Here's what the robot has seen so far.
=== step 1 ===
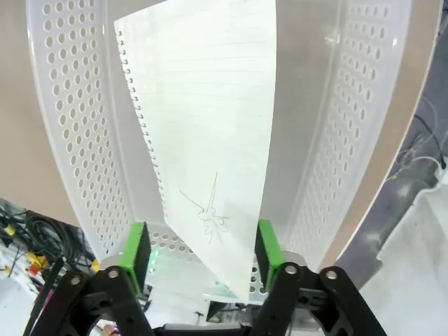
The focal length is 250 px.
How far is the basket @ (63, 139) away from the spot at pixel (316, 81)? Best guess: 0.196 metres.
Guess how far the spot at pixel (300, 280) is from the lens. Estimated at 0.092 metres.
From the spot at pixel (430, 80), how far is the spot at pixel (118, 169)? It comes to 1.311 metres.
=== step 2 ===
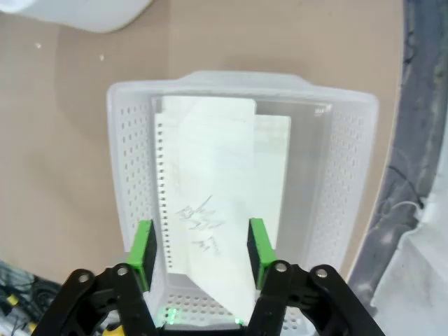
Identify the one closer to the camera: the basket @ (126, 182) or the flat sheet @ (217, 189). The basket.
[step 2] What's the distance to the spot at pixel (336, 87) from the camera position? That's 0.240 metres.
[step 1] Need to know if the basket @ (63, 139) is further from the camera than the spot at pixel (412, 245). No
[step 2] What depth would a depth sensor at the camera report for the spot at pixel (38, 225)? I'd estimate 0.322 metres.
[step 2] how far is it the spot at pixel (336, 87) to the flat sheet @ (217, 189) That's roughly 0.171 metres.
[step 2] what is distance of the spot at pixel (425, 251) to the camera Somewhere near 1.024 metres.
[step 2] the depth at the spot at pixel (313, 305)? About 0.091 metres from the camera.
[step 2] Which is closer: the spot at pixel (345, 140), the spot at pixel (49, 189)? The spot at pixel (345, 140) is nearer the lens.
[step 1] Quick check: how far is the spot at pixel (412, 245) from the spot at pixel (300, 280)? Best guess: 1.487 metres.
